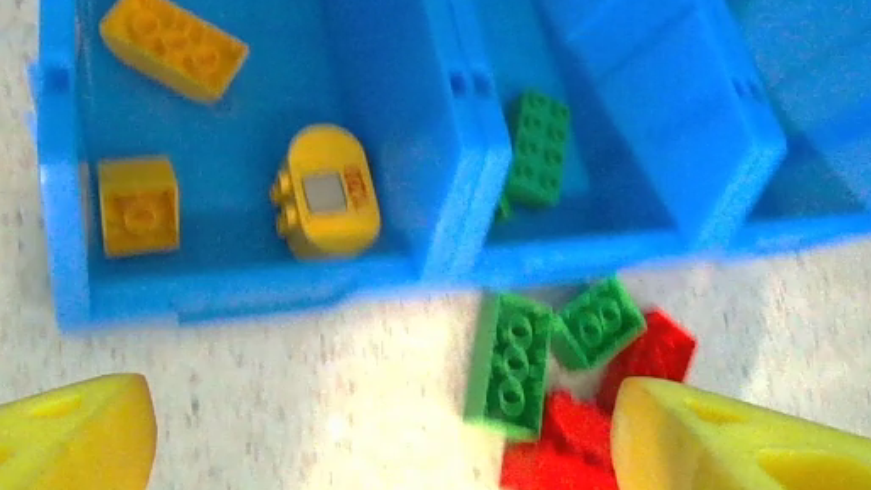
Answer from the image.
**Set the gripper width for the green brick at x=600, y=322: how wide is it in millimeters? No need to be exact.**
35 mm

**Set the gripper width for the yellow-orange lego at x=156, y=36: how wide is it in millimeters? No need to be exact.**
36 mm

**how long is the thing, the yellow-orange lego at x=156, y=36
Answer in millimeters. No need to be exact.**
65 mm

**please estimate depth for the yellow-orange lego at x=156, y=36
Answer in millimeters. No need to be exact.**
318 mm

